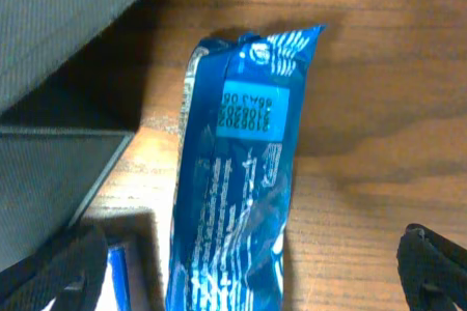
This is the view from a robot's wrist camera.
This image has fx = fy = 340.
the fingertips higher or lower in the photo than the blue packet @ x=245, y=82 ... Lower
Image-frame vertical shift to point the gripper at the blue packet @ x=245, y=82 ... Up
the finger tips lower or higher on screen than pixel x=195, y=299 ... Higher
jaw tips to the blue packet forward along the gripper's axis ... 0.029 meters
